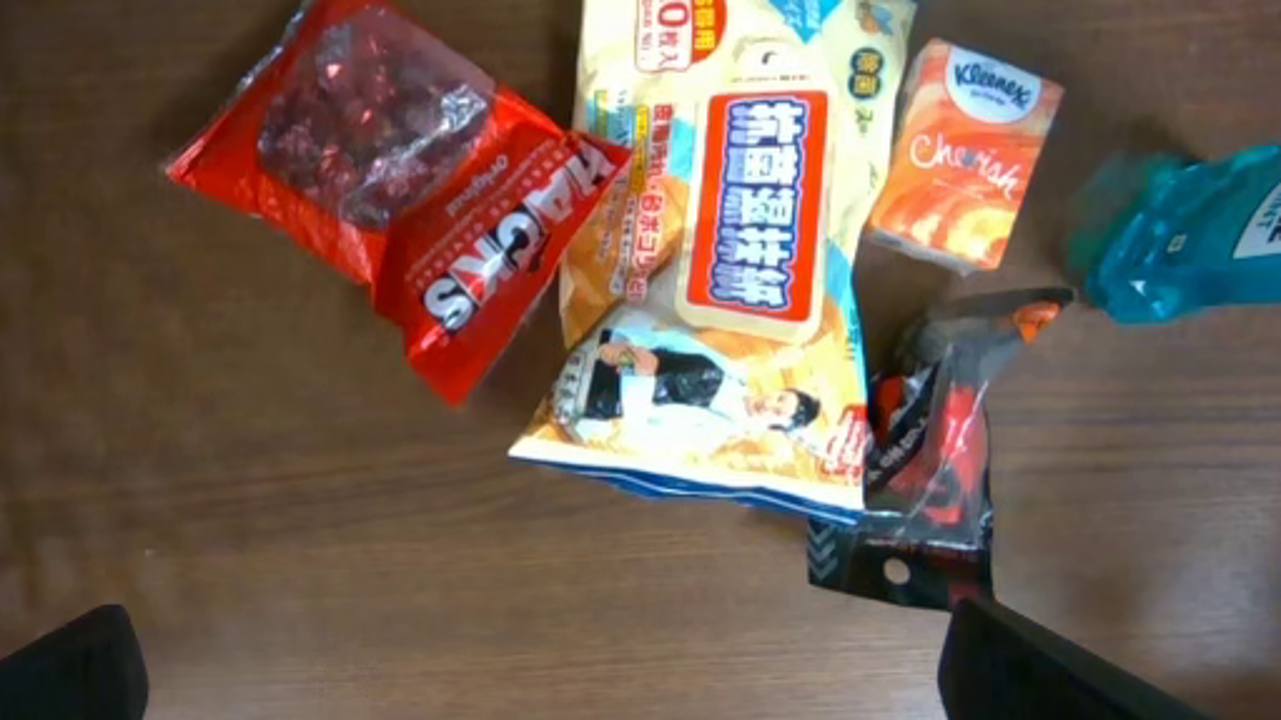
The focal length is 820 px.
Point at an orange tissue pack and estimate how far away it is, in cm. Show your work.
Location: (983, 106)
Edges: (921, 258), (995, 60)
Size in pixels = sqrt((995 - 921)^2 + (258 - 60)^2) = 211 px
Real size: about 7.7 cm
Depth = focal length * real size / size in pixels = 820 * 7.7 / 211 = 29.9 cm
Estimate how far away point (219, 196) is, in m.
0.309
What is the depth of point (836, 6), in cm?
30.0
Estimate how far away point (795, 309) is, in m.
0.282
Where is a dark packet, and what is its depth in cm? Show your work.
Location: (911, 558)
Edges: (888, 600), (972, 298)
Size in pixels = sqrt((972 - 888)^2 + (600 - 298)^2) = 313 px
Real size: about 12.0 cm
Depth = focal length * real size / size in pixels = 820 * 12.0 / 313 = 31.4 cm
